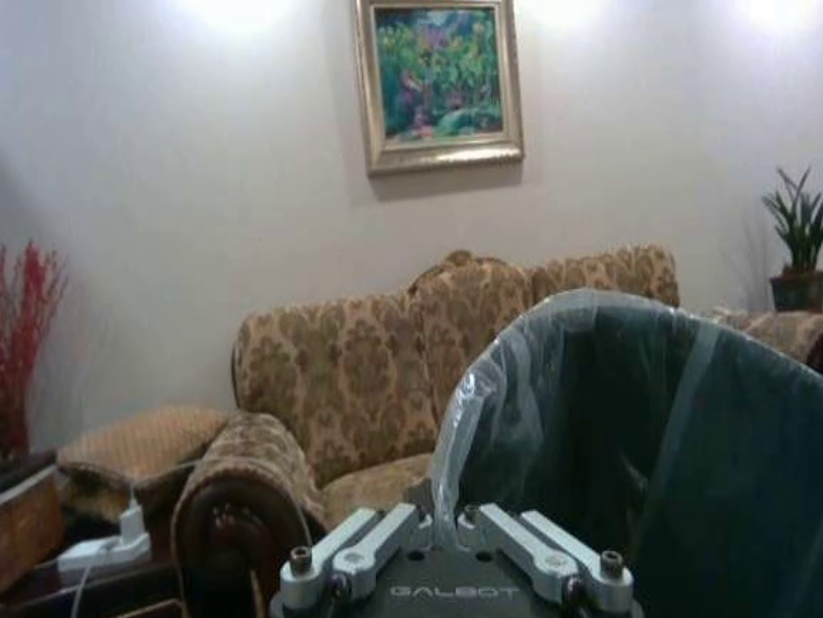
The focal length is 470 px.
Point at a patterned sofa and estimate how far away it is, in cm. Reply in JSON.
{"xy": [368, 375], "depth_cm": 182.9}
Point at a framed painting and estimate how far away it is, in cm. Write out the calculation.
Pixel: (439, 77)
Endpoints: (360, 87), (517, 75)
Apparent size = √((517 - 360)² + (87 - 75)²) = 157 px
Real size ≈ 78.8 cm
Distance from the camera = focal length · real size / apparent size = 470 · 78.8 / 157 = 235.9 cm
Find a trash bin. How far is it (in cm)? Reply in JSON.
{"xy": [695, 484], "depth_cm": 29.1}
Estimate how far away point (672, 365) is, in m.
0.301
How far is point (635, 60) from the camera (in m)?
2.498
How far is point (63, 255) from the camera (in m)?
1.835
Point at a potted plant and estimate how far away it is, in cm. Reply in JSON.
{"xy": [806, 241], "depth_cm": 250.3}
